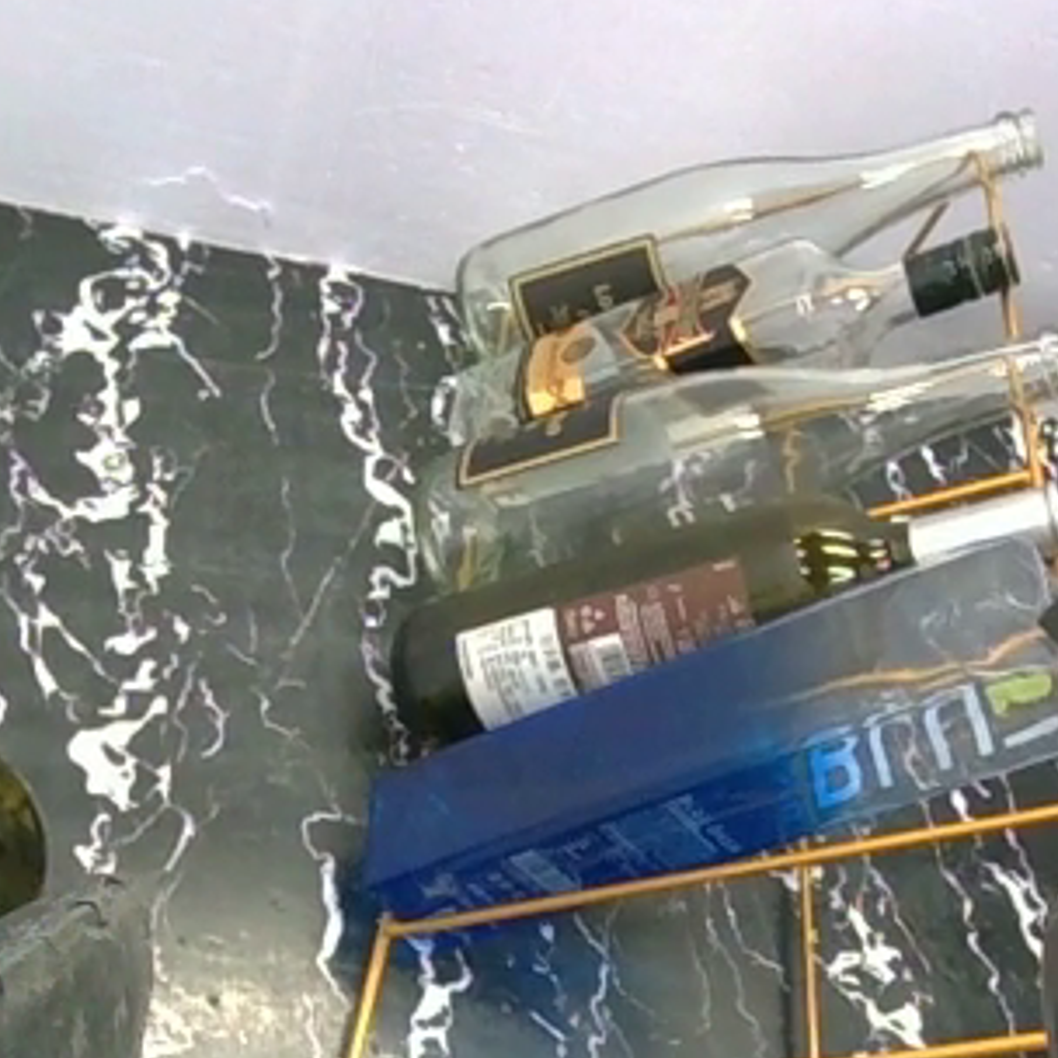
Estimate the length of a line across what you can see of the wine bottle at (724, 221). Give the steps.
Physical size ~ 29.6 cm
Edges: (462, 299), (1036, 130)
Apparent size = sqrt((1036 - 462)**2 + (299 - 130)**2) = 598 px
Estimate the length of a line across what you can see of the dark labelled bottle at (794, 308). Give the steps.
Physical size ~ 28.3 cm
Edges: (451, 382), (1013, 261)
Apparent size = sqrt((1013 - 451)**2 + (382 - 261)**2) = 575 px
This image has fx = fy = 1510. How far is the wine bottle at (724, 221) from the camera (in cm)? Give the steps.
Depth = focal length * physical size / apparent size = 1510 * 29.6 / 598 = 74.7 cm
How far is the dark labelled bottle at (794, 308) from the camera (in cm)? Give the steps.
Depth = focal length * physical size / apparent size = 1510 * 28.3 / 575 = 74.3 cm
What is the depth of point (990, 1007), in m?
0.714
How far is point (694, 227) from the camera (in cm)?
74.9
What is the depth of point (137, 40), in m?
0.732
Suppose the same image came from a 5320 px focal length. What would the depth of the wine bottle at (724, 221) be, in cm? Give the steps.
Depth = focal length * physical size / apparent size = 5320 * 29.6 / 598 = 263.3 cm
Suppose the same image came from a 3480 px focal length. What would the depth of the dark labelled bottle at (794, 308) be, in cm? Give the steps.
Depth = focal length * physical size / apparent size = 3480 * 28.3 / 575 = 171.3 cm
